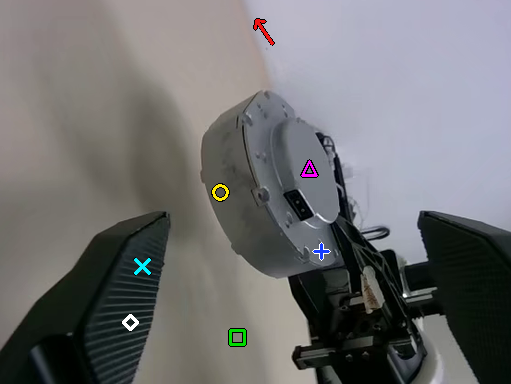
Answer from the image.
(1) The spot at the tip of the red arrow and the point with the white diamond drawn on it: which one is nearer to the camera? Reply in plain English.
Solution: The point with the white diamond drawn on it is closest.
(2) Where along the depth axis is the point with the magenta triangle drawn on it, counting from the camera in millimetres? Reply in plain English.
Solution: Looks like 157 millimetres.
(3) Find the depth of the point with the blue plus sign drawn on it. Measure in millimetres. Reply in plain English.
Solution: Depth: 150 millimetres.
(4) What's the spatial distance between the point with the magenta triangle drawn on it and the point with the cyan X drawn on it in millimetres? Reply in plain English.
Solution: 94 millimetres or so.
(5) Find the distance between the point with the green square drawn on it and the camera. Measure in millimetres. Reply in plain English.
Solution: Estimated at 275 millimetres.
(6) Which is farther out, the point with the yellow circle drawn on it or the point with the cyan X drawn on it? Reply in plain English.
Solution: The point with the yellow circle drawn on it lies farther out.
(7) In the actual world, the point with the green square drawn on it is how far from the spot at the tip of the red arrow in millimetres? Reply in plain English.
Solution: The distance is about 531 millimetres.
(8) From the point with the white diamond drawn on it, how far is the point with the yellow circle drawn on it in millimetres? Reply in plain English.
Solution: Roughly 71 millimetres.
